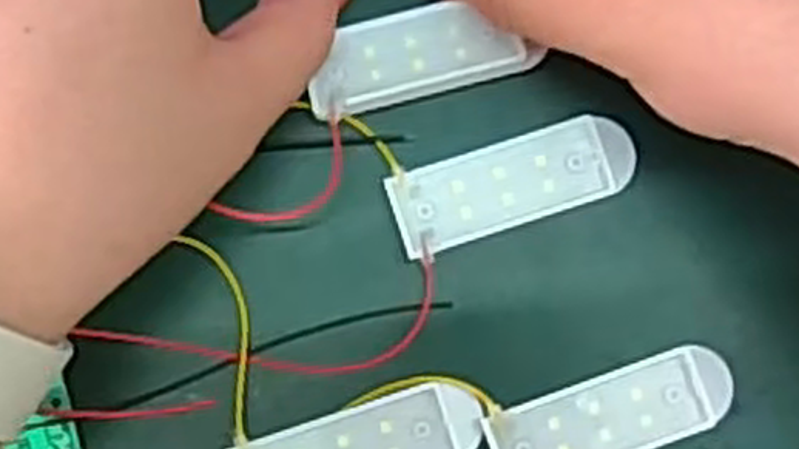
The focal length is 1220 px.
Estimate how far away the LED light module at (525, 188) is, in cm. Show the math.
Opposite edges: (395, 223), (633, 143)
Actual size ≈ 5.9 cm
Apparent size = √((633 − 395)² + (223 − 143)²) = 251 px
Depth = focal length × actual size / apparent size = 1220 × 5.9 / 251 = 28.7 cm
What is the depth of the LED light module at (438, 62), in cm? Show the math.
Opposite edges: (311, 110), (539, 50)
Actual size ≈ 5.5 cm
Apparent size = √((539 − 311)² + (110 − 50)²) = 236 px
Depth = focal length × actual size / apparent size = 1220 × 5.5 / 236 = 28.4 cm
